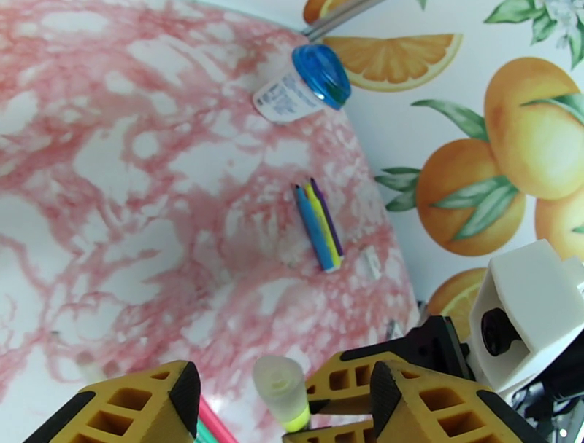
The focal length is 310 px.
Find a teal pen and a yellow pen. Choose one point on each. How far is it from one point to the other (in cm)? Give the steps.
Teal pen: pixel (309, 217), depth ~ 39.9 cm
Yellow pen: pixel (313, 199), depth ~ 41.4 cm
Gap across the image ~ 2.6 cm
Depth gap = 41.4 - 39.9 = 1.5 cm
Distance = sqrt(gap across the image**2 + depth gap**2) = sqrt(2.6**2 + 1.5**2) = 3.0 cm
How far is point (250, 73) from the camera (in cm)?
40.6
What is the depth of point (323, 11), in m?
0.568
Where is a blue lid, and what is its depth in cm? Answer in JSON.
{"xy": [317, 63], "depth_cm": 33.0}
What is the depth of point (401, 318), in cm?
57.3
